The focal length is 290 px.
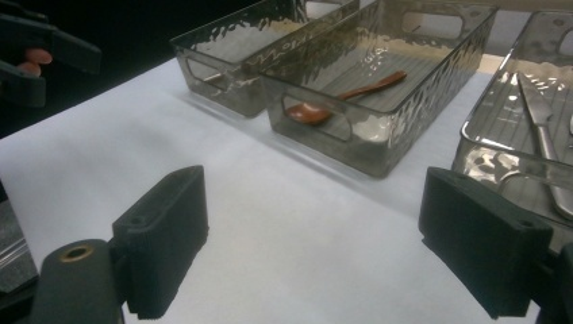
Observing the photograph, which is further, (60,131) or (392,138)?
(60,131)

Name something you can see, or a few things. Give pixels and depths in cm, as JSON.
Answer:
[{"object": "red spoon", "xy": [381, 83], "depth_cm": 38.0}, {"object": "knife", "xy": [541, 122], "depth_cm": 29.3}]

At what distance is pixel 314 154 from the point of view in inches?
12.39

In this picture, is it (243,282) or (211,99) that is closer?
(243,282)

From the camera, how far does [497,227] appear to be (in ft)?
0.211

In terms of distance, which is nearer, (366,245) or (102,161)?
(366,245)

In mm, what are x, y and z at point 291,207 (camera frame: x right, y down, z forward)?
(5, 41, 269)

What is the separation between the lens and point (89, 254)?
0.198 ft

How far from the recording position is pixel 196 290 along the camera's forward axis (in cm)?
22.4

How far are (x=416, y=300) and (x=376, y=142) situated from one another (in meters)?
0.122

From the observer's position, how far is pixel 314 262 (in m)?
0.227

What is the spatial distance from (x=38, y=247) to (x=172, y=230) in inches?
11.73

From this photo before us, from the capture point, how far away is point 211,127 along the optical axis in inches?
14.94

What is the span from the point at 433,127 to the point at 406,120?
0.286 ft

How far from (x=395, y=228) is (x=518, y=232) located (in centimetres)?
18.7

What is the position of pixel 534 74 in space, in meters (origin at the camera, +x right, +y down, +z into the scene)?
(0.304, -0.107, 0.357)

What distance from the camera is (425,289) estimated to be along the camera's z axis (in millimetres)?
201

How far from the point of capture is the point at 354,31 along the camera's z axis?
41.3cm
